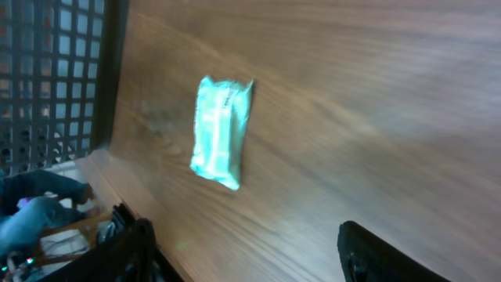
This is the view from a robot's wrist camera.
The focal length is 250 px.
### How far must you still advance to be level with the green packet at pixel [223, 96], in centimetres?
I'd say 22.6 centimetres.

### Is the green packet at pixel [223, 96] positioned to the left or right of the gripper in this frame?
Left, I think.

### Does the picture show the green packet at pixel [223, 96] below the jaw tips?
No.

